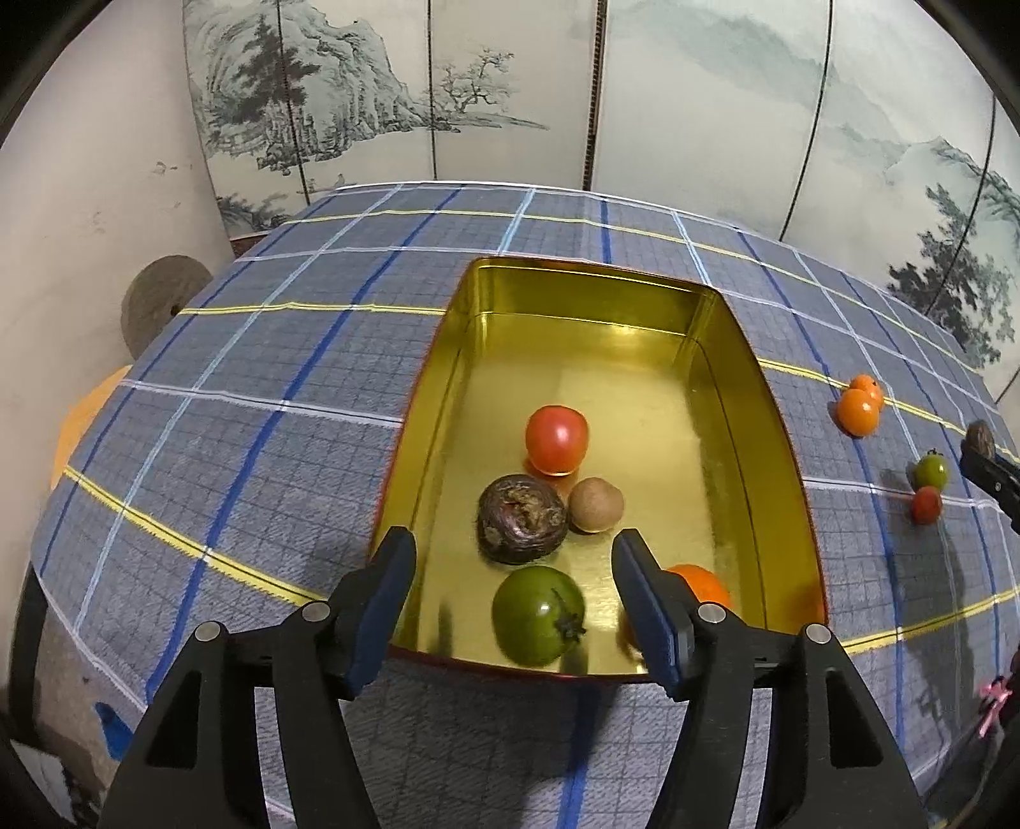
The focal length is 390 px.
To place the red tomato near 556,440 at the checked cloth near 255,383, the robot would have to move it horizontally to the left in the image.
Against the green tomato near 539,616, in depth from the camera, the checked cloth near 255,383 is farther.
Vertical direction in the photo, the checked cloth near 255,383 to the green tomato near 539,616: down.
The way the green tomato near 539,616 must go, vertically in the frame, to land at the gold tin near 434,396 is up.
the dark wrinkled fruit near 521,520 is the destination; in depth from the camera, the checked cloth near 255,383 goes closer
